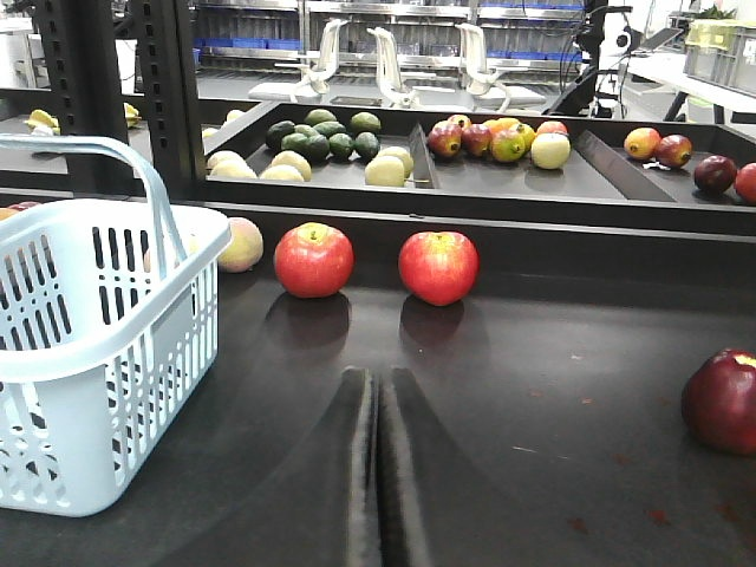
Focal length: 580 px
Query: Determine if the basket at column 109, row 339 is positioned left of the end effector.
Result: Yes
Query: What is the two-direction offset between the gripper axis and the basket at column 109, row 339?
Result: Left 158 millimeters, then down 99 millimeters
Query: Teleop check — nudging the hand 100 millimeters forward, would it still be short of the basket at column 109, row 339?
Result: Yes
